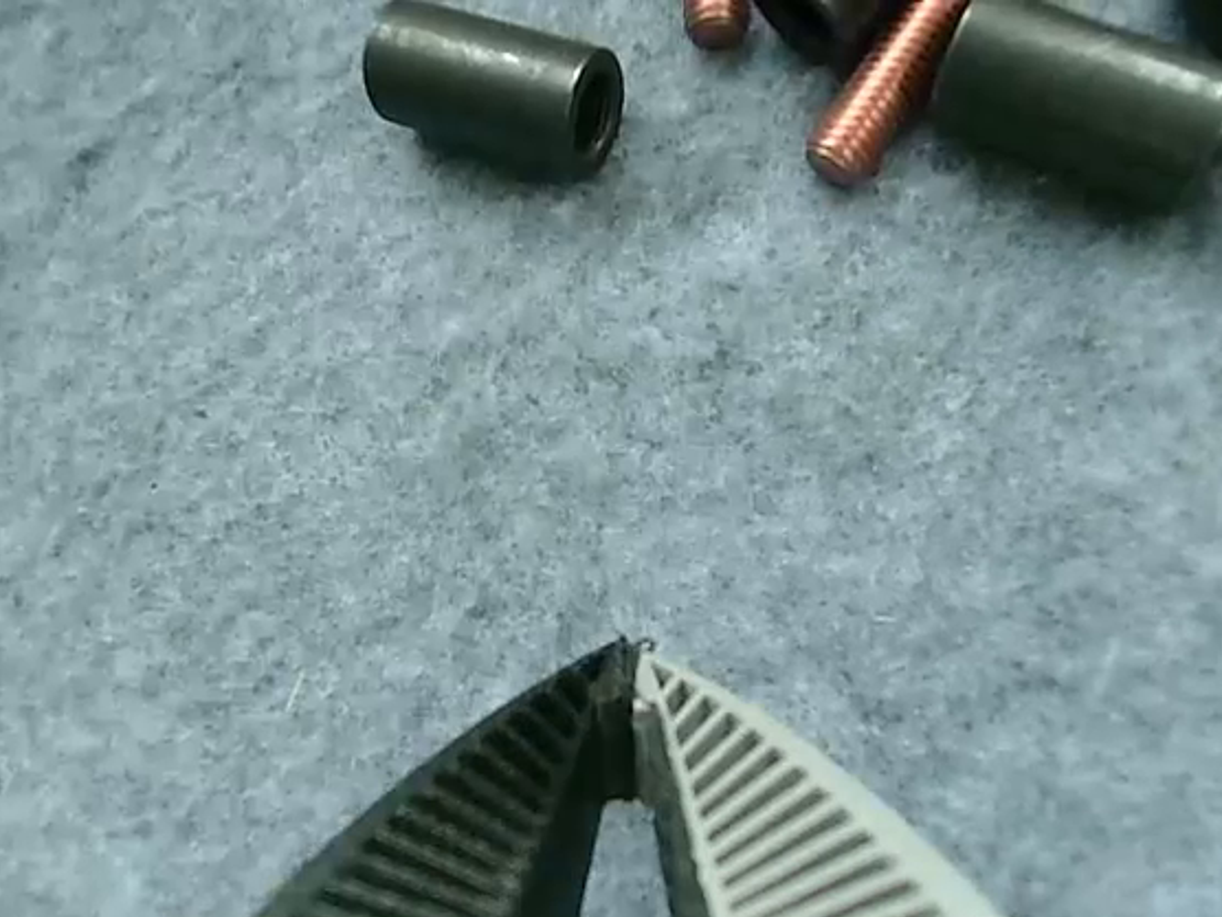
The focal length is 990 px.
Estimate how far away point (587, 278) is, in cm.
15.0
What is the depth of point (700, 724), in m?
0.115
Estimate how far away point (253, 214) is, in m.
0.161
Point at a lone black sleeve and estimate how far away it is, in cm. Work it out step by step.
Location: (495, 82)
Endpoints: (363, 60), (618, 126)
Span in the image = sqrt((618 - 363)^2 + (126 - 60)^2) = 263 px
Physical span: about 3.8 cm
Distance = focal length * physical span / span in the image = 990 * 3.8 / 263 = 14.3 cm
